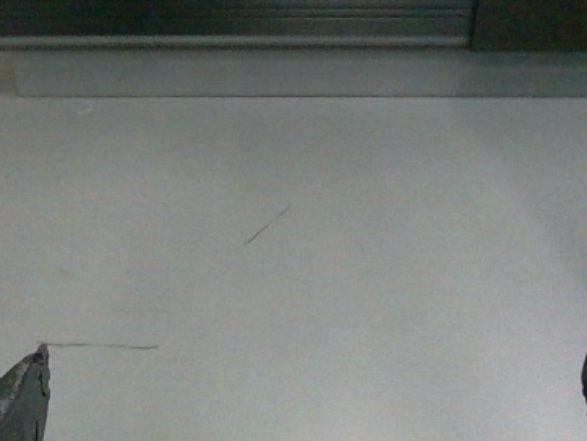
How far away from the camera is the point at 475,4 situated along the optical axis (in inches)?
68.01

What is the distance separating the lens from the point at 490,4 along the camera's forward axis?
171.8 centimetres

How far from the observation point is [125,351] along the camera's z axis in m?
0.946

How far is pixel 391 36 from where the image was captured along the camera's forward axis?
1760mm

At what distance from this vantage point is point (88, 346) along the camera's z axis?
3.127 feet

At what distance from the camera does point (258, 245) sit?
1206 millimetres

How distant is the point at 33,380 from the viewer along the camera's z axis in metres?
0.090
